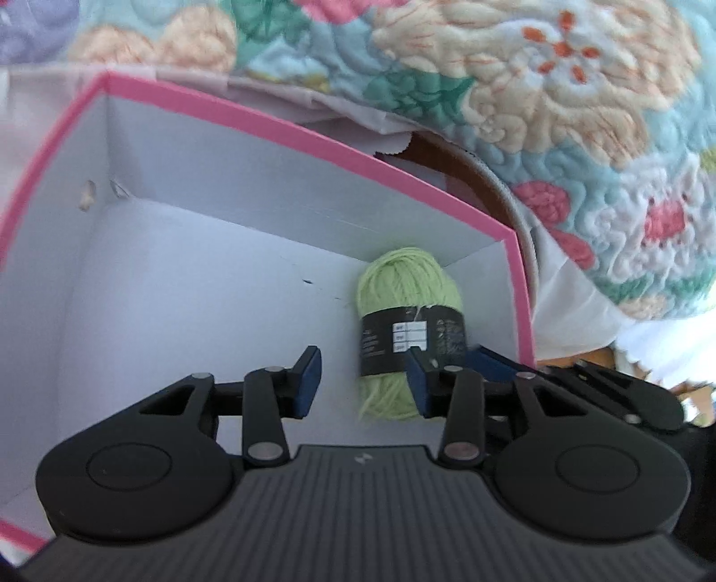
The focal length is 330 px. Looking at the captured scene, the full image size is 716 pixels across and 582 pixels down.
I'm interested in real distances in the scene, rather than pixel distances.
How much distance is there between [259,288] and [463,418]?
18.6 cm

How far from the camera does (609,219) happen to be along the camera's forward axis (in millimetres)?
191

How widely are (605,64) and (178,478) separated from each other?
0.698 feet

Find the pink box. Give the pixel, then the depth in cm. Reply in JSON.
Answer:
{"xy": [287, 134], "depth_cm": 15.5}

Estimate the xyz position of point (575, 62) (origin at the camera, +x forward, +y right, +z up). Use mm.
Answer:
(111, 103, 103)

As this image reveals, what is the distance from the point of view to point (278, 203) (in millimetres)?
210

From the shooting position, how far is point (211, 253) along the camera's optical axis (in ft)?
0.715

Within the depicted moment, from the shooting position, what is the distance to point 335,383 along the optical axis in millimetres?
233

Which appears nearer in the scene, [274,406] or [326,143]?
[274,406]

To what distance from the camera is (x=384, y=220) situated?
223 mm

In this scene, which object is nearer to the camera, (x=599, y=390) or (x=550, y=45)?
(x=550, y=45)

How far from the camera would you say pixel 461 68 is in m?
0.143

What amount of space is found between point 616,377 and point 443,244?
0.512 feet

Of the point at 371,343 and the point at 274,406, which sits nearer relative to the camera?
the point at 274,406

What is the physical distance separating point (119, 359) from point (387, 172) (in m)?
0.196

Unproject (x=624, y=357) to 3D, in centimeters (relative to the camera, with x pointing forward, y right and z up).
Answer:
(59.5, 62.7, -19.2)

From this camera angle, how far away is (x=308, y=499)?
4.7 cm

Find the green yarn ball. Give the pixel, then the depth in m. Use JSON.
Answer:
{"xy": [405, 287], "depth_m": 0.222}

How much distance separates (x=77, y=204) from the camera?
135 millimetres

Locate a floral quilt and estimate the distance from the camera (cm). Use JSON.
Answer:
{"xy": [537, 90], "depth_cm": 13.6}
